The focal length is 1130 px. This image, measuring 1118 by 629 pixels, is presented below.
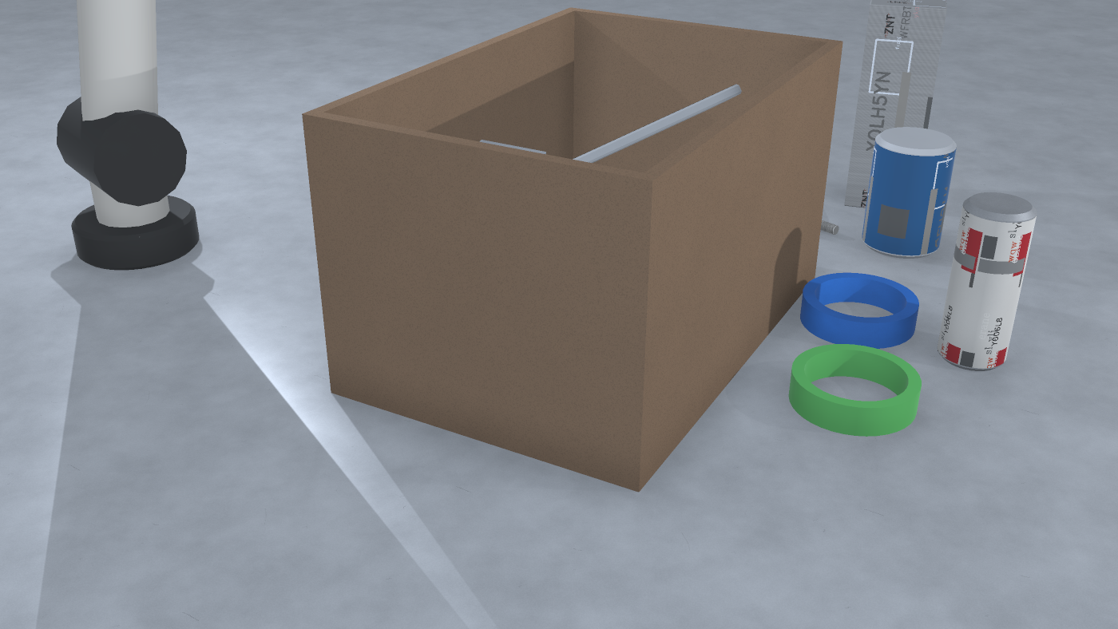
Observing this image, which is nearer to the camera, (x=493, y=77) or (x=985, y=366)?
(x=985, y=366)

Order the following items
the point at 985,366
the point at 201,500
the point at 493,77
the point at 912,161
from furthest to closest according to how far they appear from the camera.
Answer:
the point at 912,161 → the point at 493,77 → the point at 985,366 → the point at 201,500

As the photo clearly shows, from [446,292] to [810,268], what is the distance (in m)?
0.400

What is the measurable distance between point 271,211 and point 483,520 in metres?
0.582

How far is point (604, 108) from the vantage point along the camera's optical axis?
1.073 meters

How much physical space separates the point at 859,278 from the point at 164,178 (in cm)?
63.9

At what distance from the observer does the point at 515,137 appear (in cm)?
100.4

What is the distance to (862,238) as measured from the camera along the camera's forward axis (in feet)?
3.659

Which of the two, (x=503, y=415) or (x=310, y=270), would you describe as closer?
(x=503, y=415)

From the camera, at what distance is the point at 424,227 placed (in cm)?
75.1

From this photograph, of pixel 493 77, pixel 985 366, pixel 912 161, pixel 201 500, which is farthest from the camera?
pixel 912 161

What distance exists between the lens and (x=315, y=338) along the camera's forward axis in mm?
942

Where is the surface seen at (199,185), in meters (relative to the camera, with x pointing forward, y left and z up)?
(1.255, 0.399, 0.143)

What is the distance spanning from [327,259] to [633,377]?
24.4cm

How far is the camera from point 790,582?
0.674 meters

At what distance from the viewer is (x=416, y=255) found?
76.4 cm

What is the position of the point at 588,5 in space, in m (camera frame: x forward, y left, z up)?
(2.078, -0.055, 0.567)

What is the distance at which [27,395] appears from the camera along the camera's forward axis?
0.859 m

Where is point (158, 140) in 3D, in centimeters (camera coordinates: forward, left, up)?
(103.1, 36.5, 15.8)

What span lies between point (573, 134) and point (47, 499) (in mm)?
582

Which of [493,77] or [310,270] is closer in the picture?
[493,77]

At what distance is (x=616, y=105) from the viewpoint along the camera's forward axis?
1.066 metres

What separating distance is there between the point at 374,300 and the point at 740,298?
0.898 ft
